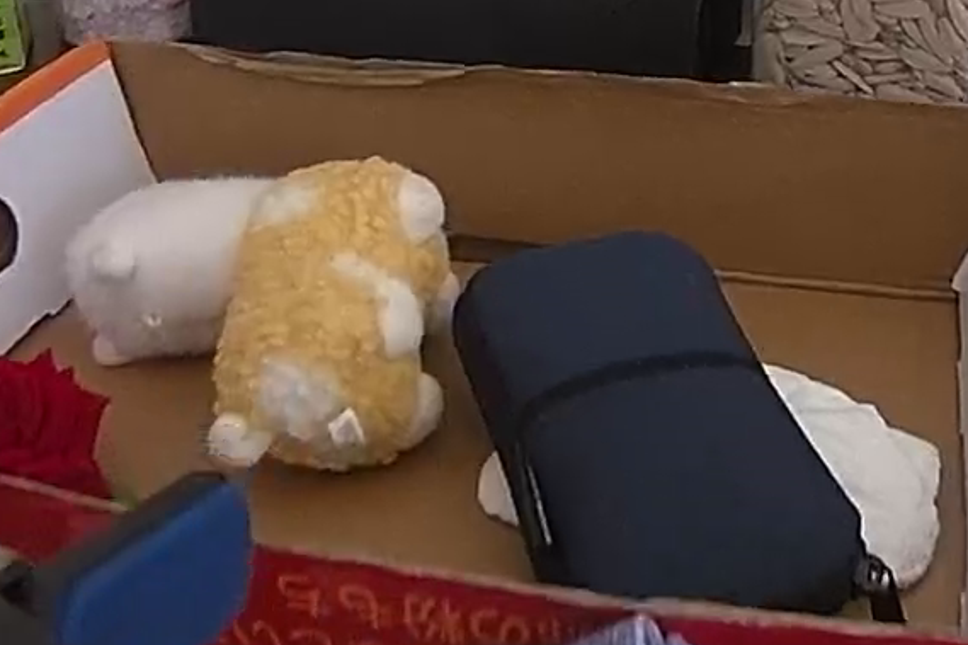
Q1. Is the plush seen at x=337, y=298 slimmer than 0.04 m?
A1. nope

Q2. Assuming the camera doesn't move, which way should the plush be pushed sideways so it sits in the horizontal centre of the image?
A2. right

